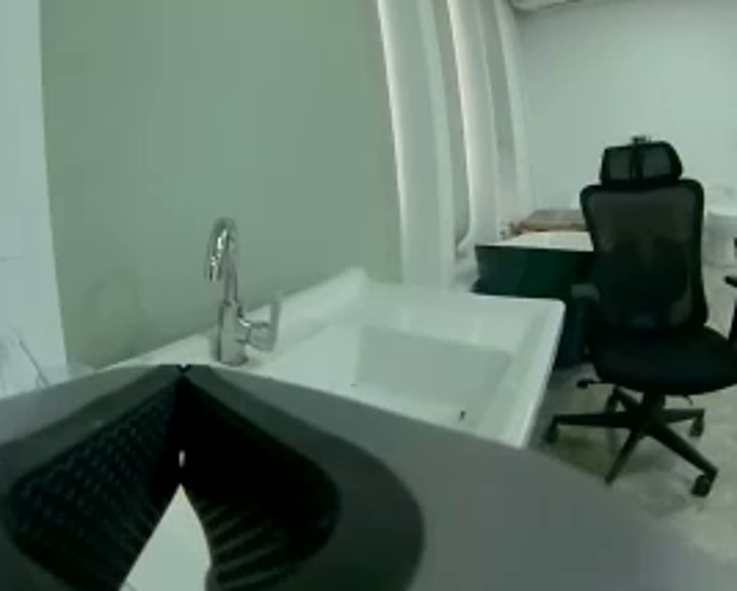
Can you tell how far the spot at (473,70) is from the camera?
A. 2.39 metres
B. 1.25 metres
A
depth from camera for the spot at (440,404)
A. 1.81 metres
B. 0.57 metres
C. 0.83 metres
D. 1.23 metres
C
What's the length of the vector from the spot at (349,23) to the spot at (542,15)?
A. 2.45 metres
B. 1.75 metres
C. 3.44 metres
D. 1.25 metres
C
